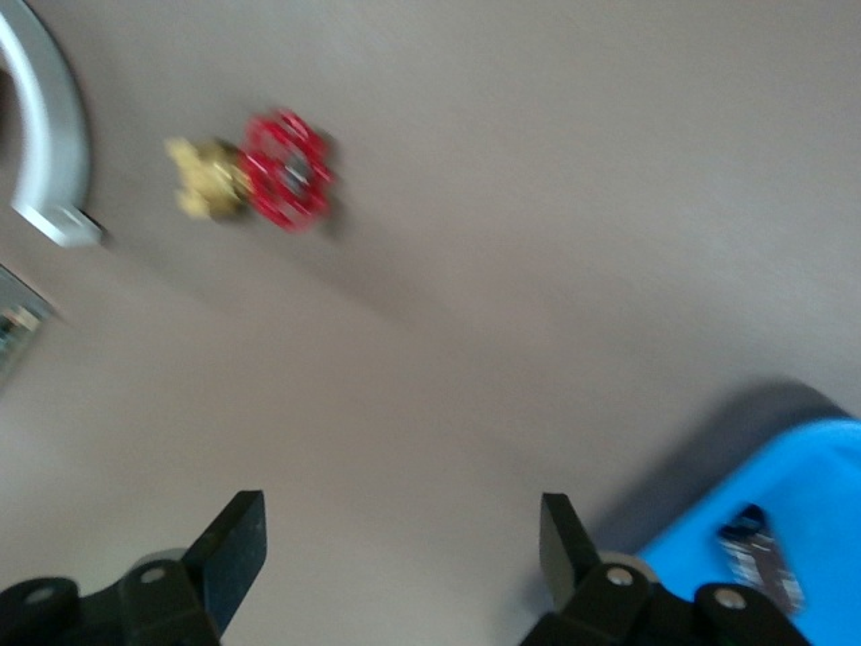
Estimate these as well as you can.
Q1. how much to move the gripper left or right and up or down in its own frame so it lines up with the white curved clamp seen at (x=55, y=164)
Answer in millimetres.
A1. The alignment correction needed for the white curved clamp seen at (x=55, y=164) in the tool frame is 181 millimetres left and 136 millimetres up.

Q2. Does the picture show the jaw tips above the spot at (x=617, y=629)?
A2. Yes.

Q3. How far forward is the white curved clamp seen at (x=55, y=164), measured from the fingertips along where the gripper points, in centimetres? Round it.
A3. The white curved clamp seen at (x=55, y=164) is 11 centimetres ahead.

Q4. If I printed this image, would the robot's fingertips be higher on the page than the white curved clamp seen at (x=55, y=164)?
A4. No.

